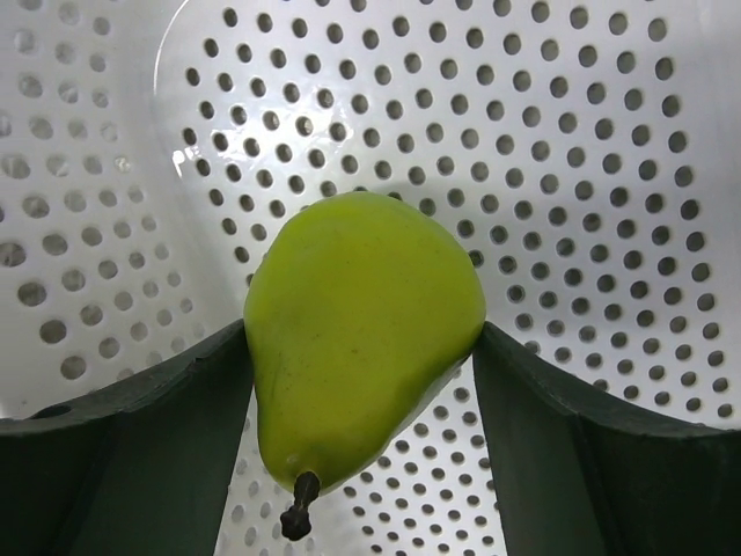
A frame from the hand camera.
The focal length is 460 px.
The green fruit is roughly 7 cm across.
